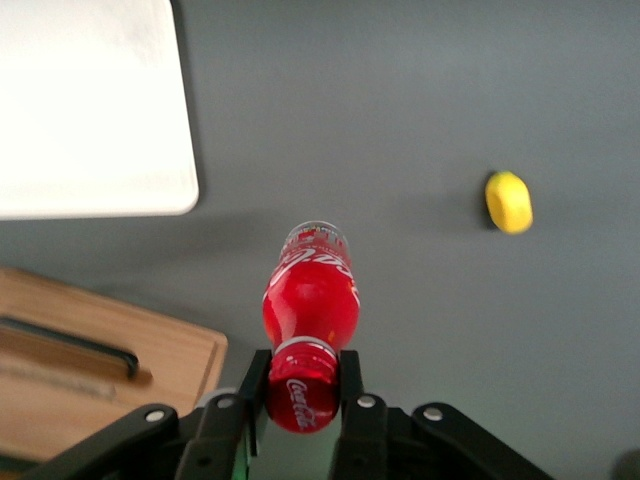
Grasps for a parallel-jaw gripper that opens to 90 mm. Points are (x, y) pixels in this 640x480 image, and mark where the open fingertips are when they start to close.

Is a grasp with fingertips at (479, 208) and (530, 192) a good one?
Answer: Yes

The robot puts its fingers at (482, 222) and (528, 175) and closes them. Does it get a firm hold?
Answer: Yes

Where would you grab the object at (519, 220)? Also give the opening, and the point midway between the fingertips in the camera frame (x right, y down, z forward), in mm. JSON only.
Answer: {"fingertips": [[482, 221], [530, 184]], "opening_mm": 77, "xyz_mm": [242, -50, 513]}

